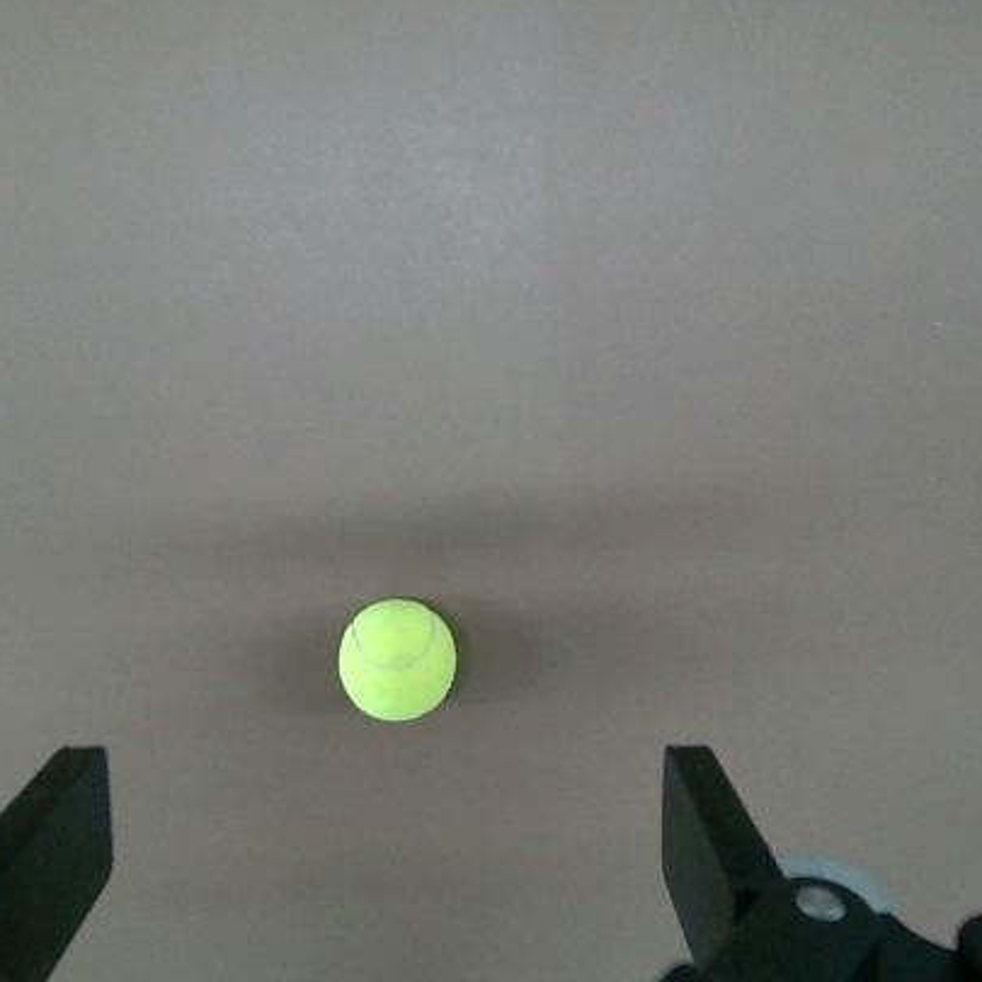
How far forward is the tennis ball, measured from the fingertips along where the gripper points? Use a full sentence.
In the pointing direction, the distance still to close between the jaws and the tennis ball is 32.4cm.
